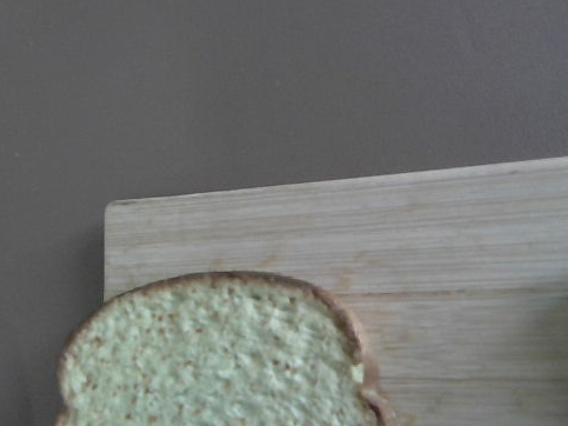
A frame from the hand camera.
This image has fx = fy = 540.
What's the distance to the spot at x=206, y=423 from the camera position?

around 16.0 centimetres

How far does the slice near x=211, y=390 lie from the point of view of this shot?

around 16.1 centimetres

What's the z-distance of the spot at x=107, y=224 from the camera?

around 20.9 centimetres

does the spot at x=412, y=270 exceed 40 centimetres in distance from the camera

no

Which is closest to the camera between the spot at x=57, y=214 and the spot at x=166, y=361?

the spot at x=166, y=361

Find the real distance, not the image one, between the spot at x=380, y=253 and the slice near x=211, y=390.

around 6.7 centimetres

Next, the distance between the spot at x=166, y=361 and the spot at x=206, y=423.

around 2.2 centimetres

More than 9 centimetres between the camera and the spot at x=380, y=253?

yes

